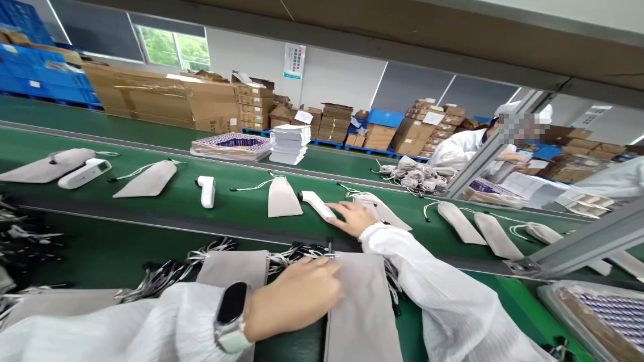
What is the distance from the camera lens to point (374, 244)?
0.956ft

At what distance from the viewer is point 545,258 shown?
0.34 meters

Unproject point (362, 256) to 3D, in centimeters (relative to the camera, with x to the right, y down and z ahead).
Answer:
(6.8, 16.8, 29.3)

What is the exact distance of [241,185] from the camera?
0.53 meters

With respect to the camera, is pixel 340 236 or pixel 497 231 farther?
pixel 497 231

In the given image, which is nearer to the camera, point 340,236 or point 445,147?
point 340,236

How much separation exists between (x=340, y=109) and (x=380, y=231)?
3.02 m

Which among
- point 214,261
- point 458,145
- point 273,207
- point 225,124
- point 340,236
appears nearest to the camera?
point 214,261

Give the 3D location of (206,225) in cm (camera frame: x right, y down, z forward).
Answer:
(-23.0, 11.9, 36.5)

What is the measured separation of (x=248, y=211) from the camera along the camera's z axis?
1.402 ft

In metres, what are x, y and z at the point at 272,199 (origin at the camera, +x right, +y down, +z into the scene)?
(-0.127, 0.062, 0.462)

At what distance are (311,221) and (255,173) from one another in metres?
0.33

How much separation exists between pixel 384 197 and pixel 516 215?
0.51 metres

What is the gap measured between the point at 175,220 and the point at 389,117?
125.79 inches

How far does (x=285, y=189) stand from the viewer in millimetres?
488

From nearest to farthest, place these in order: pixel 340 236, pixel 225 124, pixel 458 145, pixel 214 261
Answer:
pixel 214 261
pixel 340 236
pixel 458 145
pixel 225 124

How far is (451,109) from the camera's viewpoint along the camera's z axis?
9.038 feet

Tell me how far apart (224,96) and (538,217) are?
1.78 meters

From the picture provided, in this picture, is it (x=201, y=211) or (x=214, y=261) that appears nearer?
(x=214, y=261)

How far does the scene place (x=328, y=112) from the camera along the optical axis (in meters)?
2.93

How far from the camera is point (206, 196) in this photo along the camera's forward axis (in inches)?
16.55

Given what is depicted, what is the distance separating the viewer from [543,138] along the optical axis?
3.02m

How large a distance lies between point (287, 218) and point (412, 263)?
0.894ft
